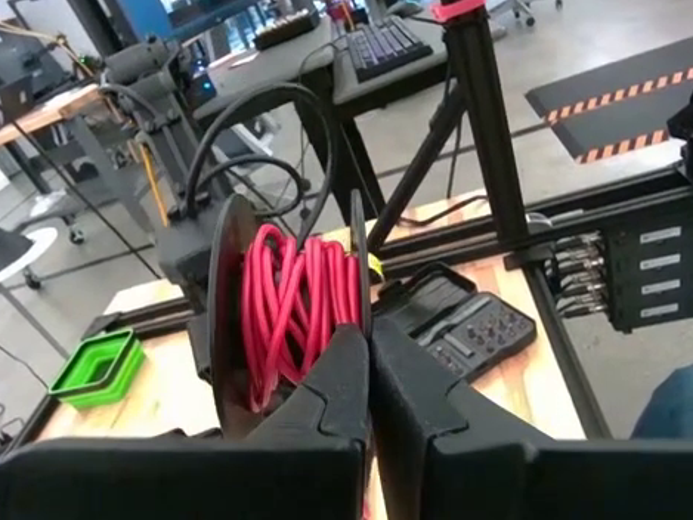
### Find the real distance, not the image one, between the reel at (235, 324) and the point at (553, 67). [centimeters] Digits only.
353.3

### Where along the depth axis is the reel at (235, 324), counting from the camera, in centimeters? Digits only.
11.8

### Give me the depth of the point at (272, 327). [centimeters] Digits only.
11.7

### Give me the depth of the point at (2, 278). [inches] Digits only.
70.0

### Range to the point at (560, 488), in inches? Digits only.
1.4

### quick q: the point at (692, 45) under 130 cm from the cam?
No

